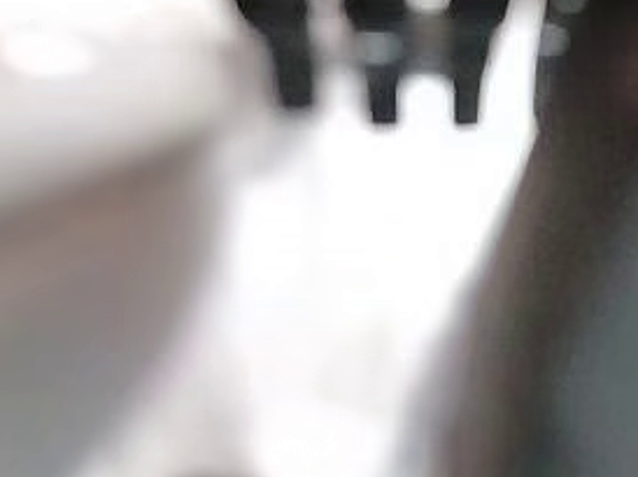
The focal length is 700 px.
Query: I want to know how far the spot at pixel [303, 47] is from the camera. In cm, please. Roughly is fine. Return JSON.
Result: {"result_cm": 14}
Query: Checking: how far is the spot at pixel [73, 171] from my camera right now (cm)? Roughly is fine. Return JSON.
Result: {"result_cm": 12}
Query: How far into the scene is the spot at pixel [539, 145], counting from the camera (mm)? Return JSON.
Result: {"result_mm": 61}
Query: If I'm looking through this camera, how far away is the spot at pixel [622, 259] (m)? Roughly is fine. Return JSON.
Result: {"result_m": 0.05}
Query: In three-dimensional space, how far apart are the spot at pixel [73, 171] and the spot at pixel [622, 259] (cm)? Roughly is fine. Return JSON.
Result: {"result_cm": 10}
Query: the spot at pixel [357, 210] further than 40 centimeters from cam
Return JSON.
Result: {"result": true}
